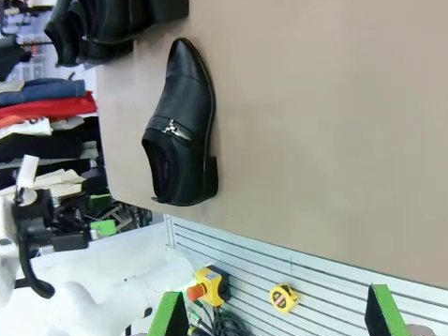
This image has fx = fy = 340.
the shoe breadth: 105 mm
